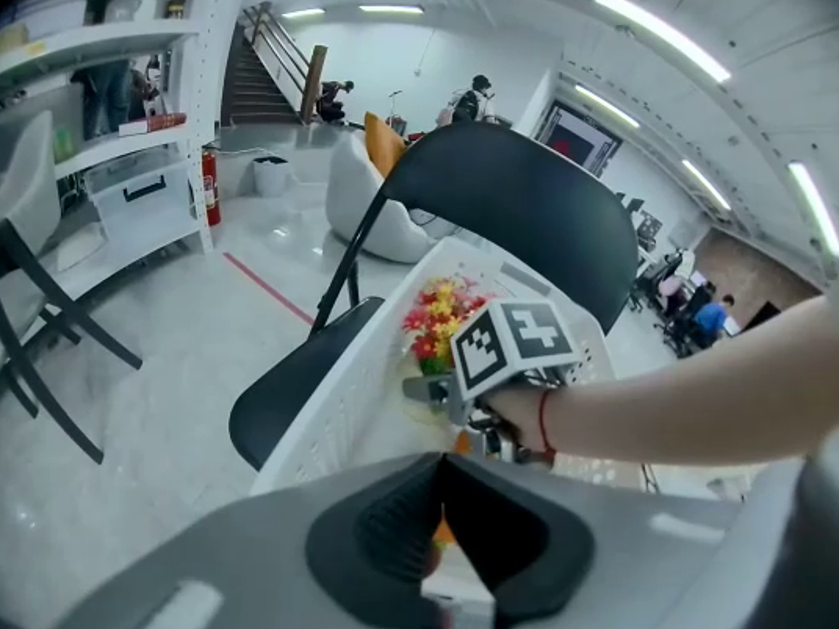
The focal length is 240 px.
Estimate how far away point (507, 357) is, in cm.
16.1
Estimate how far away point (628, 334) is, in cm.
215.2
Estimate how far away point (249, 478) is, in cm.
47.4
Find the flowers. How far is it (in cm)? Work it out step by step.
Position in the image: (435, 321)
Edges: (418, 365), (459, 282)
Apparent size = √((459 - 418)² + (365 - 282)²) = 93 px
True size ≈ 10.9 cm
Distance = focal length · true size / apparent size = 240 · 10.9 / 93 = 28.1 cm
